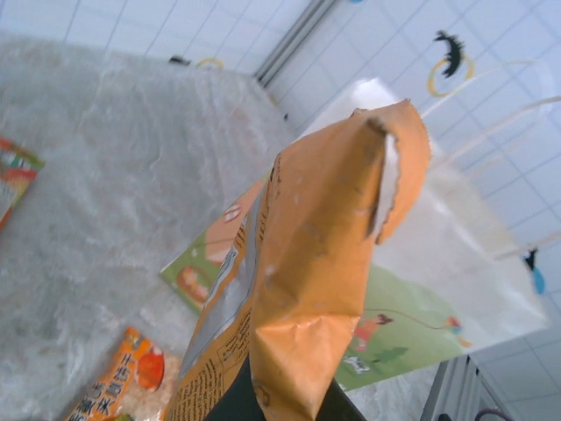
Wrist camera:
Q1. The spot at pixel (218, 185) — depth?
A1. Roughly 50.2 cm.

Q2. depth check: the spot at pixel (365, 349) beyond the spot at pixel (65, 113)? Answer yes or no.
A2. No.

Q3. Estimate how far from the lens the spot at pixel (44, 286) is.
A3. Roughly 28.8 cm.

Q4. How far back from the lens is the spot at pixel (298, 276)?
A4. Roughly 6.6 cm.

Q5. Would you say the spot at pixel (397, 98) sits under 40 cm away from the camera? Answer yes or no.
A5. No.

Q6. the depth at the spot at pixel (509, 53)?
A6. Roughly 57.7 cm.

